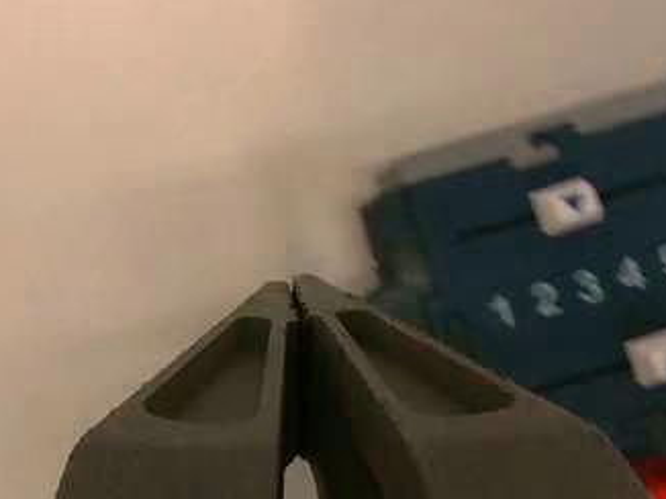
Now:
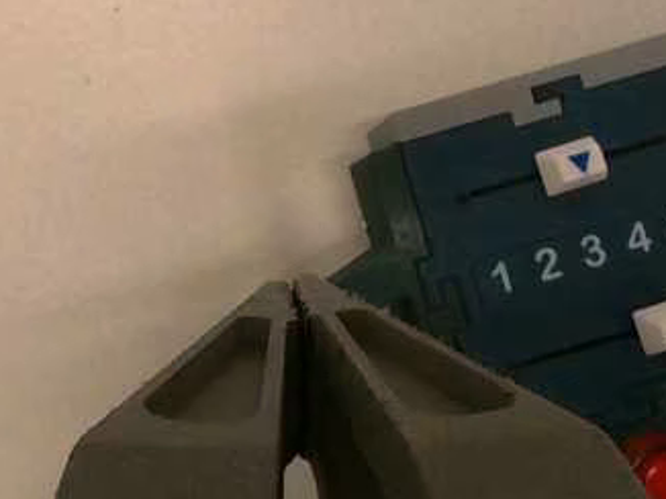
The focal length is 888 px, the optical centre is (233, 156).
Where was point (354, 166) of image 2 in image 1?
[363, 207]
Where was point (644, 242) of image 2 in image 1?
[637, 279]
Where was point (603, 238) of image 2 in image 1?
[598, 275]
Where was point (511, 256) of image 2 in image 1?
[512, 292]
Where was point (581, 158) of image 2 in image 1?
[576, 199]
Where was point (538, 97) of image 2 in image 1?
[536, 143]
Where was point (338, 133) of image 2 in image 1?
[348, 177]
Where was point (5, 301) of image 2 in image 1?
[29, 337]
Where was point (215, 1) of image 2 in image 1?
[231, 52]
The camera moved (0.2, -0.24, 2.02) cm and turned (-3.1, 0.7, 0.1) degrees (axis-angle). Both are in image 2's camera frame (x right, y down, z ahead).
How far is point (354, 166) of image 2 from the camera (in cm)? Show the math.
Match in image 1: (363, 207)
Lens distortion: small
Without the rotation = (363, 207) rotated by (3.1, -0.7, -0.1) degrees = (352, 159)
Parallax in y = 159 - 166 = -7 px, too small to triangulate
Depth ~ 35.9 cm
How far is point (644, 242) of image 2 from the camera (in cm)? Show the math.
Match in image 1: (637, 279)
Lens distortion: small
Without the rotation = (637, 279) rotated by (3.1, -0.7, -0.1) degrees = (622, 229)
Parallax in x = 622 - 644 = -22 px
Pixels from centre = 622 - 233 = 389 px
Depth = (focal length * move right - pixels from centre * move ahead) / parallax = (888 * 0.2 - 389 * 2.02) / (-22) = (177.6 - 785.78) / (-22) = -608.18 / (-22) = 27.6 cm
